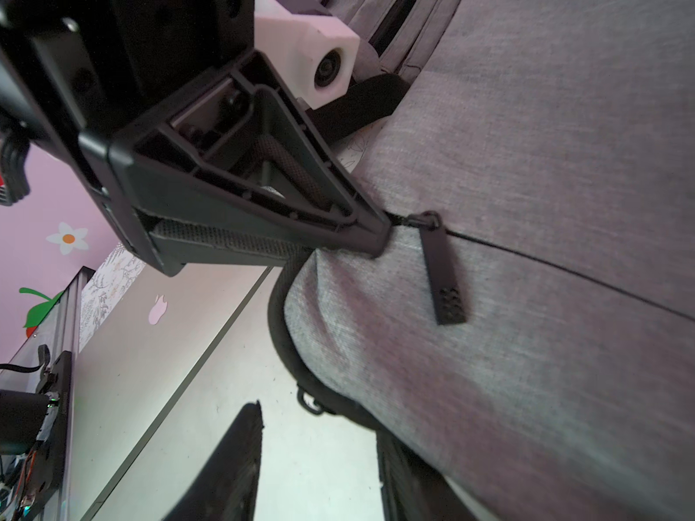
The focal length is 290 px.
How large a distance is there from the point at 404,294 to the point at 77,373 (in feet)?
1.54

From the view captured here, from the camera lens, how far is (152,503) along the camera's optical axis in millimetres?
202

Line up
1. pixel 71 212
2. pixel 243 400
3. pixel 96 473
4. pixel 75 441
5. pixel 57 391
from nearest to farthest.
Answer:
1. pixel 243 400
2. pixel 96 473
3. pixel 75 441
4. pixel 57 391
5. pixel 71 212

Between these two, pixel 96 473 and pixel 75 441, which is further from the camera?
pixel 75 441

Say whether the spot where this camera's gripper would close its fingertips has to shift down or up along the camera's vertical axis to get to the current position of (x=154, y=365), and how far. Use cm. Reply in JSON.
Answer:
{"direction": "down", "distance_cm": 4.6}

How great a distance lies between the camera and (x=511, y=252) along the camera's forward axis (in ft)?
0.33

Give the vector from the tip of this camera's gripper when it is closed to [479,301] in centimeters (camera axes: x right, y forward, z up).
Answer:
(5.0, 0.1, 3.7)

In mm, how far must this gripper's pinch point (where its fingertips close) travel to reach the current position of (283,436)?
110

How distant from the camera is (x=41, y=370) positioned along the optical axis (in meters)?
0.38

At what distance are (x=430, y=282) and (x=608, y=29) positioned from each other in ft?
0.47

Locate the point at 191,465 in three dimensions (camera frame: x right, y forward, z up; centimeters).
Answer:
(-11.2, 20.0, -13.7)

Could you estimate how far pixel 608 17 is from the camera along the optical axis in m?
0.14

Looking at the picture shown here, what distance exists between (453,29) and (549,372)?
0.600ft

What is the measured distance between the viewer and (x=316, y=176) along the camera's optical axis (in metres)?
0.10

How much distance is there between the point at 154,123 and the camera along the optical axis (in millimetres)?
80

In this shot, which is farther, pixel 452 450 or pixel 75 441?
pixel 75 441

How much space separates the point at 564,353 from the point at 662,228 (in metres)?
0.05

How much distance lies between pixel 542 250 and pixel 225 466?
0.11 metres

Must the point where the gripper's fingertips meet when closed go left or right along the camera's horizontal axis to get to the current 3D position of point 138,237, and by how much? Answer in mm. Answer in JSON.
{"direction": "left", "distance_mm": 72}

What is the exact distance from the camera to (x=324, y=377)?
0.280 ft

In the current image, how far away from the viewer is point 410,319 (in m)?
0.10

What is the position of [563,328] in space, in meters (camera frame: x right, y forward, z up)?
(0.060, 0.090, -0.018)

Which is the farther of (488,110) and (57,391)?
(57,391)

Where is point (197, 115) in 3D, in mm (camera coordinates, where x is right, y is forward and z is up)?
(-48, 87, 43)

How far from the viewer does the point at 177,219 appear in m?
0.09

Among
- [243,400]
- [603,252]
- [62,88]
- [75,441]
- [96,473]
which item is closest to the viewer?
[62,88]

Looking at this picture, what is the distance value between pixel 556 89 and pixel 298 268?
0.13 m
